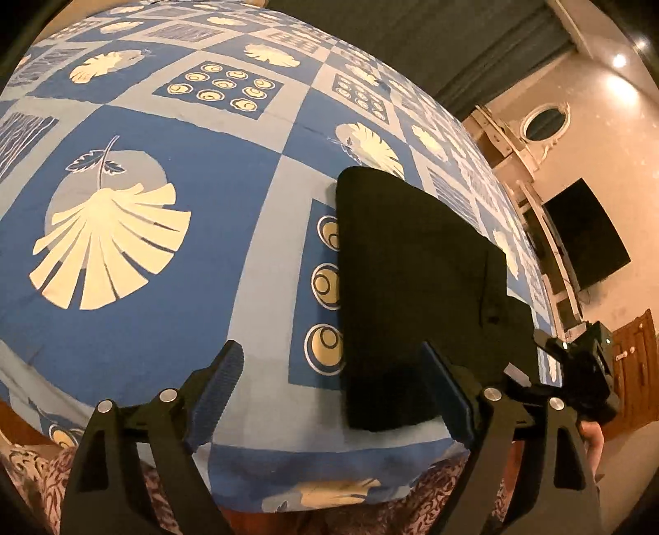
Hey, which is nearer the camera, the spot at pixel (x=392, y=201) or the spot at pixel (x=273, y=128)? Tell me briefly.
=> the spot at pixel (x=392, y=201)
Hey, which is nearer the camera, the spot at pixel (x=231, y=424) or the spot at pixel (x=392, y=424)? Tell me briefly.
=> the spot at pixel (x=231, y=424)
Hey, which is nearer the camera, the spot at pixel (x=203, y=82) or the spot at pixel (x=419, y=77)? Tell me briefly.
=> the spot at pixel (x=203, y=82)
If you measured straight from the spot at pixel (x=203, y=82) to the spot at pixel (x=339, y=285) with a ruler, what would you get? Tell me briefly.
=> roughly 32.3 cm
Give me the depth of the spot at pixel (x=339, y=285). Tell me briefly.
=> I'd say 20.0 cm.
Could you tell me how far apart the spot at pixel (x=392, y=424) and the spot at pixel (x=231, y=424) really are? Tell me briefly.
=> It comes to 10.7 cm.
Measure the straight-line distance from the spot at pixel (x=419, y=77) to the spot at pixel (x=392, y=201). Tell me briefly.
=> Straight line: 307.4 cm.
